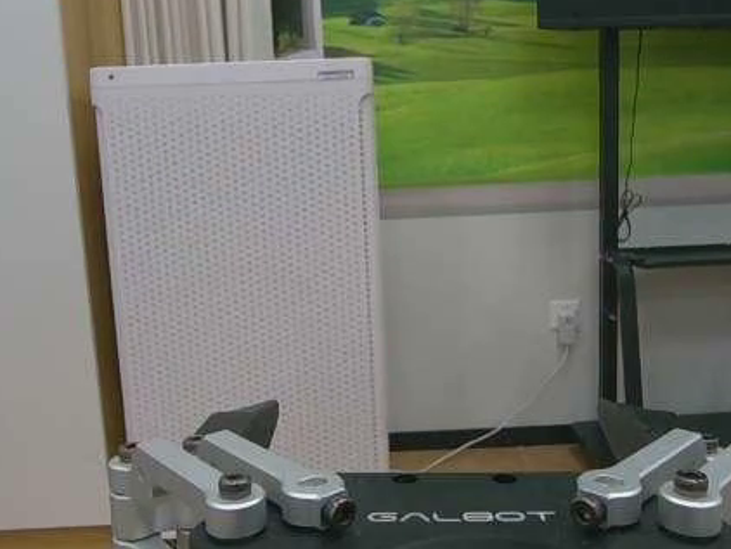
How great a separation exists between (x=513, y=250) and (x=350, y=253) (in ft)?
2.23

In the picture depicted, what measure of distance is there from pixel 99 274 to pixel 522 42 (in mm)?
1219

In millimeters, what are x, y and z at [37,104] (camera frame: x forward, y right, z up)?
(1408, -667, 347)

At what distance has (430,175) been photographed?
1880mm

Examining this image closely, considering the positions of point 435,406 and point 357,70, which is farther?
point 435,406

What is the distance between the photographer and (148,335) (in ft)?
4.73

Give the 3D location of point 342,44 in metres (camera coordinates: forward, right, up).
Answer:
(1.826, -0.062, 0.624)

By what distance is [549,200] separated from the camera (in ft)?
6.16

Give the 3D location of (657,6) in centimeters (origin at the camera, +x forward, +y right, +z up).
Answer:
(153.3, 68.5, 63.1)

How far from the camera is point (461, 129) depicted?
1.85 metres

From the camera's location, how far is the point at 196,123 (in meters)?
1.36

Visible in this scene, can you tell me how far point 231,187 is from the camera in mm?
1383

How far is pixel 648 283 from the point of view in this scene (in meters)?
1.89

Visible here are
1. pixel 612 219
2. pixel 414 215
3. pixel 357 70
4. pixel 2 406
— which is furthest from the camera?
pixel 414 215

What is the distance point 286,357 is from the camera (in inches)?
56.66

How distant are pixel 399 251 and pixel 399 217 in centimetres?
9.8

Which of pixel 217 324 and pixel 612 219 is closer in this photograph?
pixel 217 324

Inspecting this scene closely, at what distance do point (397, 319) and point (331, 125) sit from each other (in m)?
0.75

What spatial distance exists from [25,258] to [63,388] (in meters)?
0.29

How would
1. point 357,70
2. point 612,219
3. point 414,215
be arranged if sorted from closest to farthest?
point 357,70, point 612,219, point 414,215

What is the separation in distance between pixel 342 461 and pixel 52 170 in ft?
2.81

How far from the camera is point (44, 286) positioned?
4.830 feet

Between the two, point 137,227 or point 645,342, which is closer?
point 137,227
